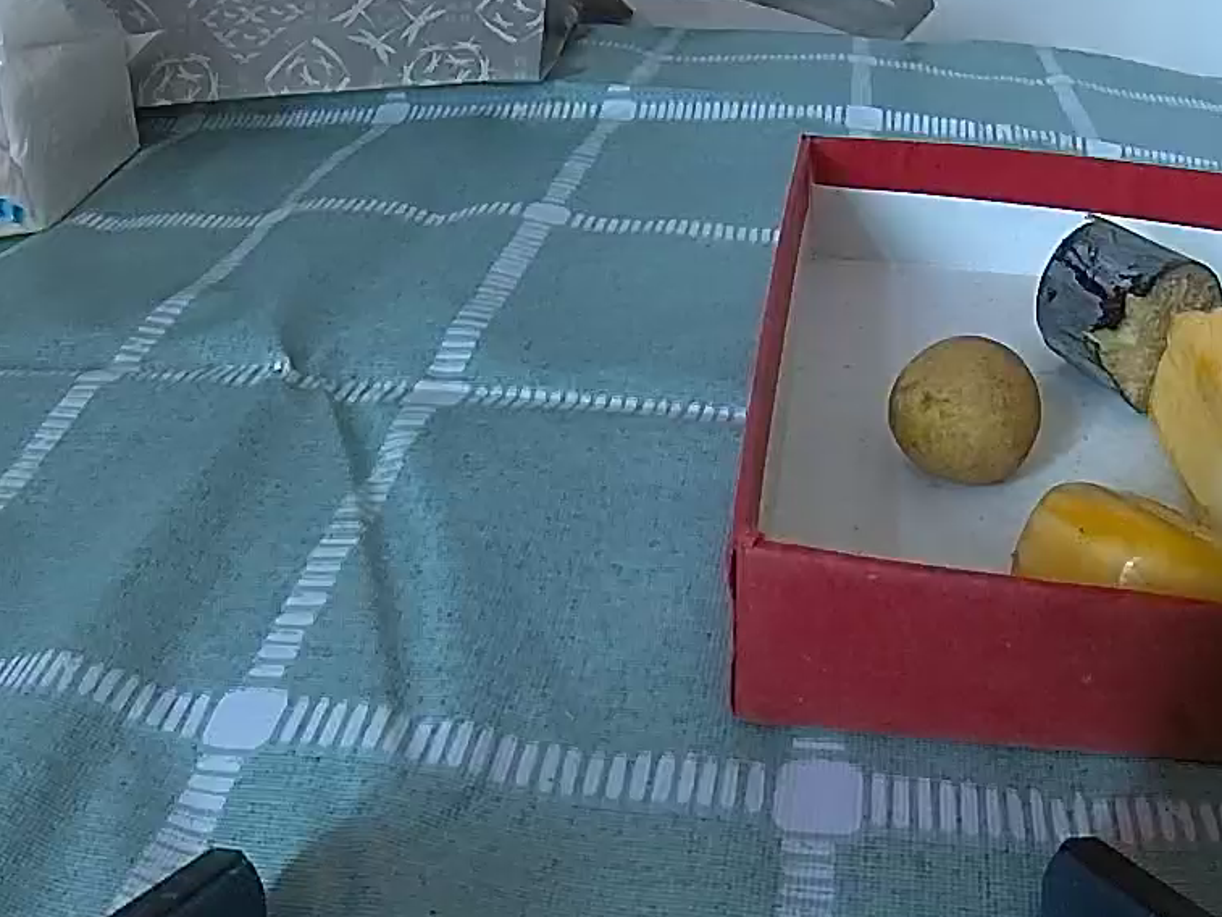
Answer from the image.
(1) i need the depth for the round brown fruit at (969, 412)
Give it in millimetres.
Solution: About 217 millimetres from the camera.
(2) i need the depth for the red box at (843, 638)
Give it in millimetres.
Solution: About 168 millimetres from the camera.
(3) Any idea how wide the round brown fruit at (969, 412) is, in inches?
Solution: That'd be about 1.1 inches.
